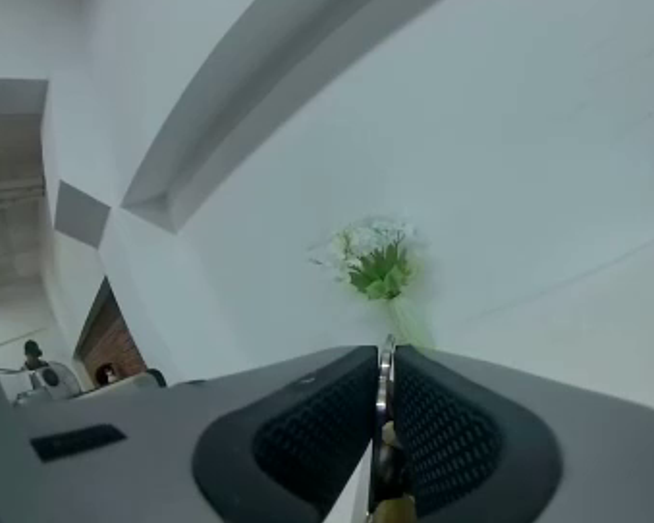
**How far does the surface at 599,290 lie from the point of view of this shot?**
14.0 inches

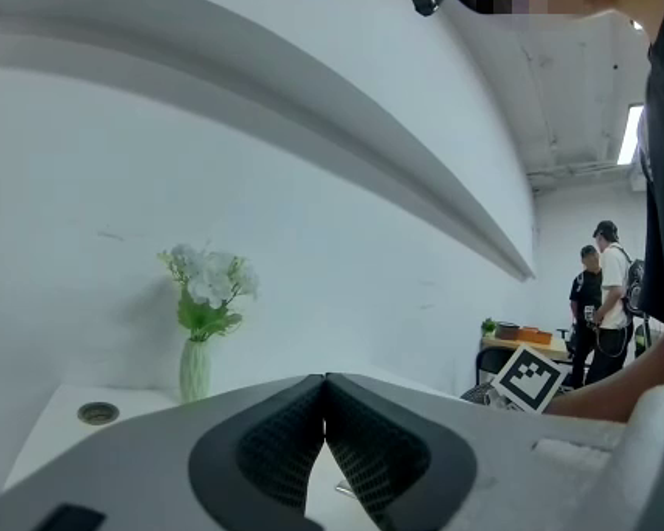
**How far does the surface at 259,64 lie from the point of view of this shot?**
17.1 inches

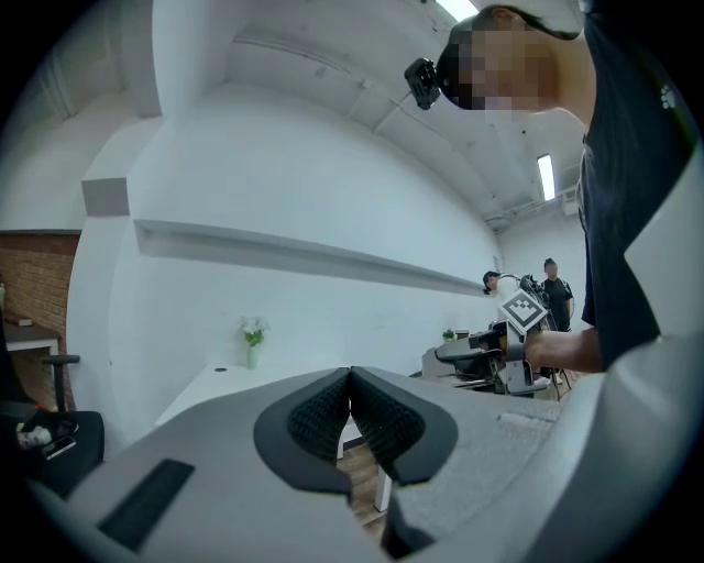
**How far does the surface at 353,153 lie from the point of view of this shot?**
52.3 inches

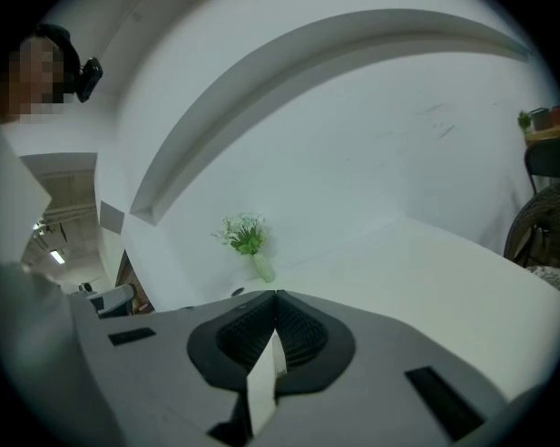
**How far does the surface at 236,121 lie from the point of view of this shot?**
19.6 inches

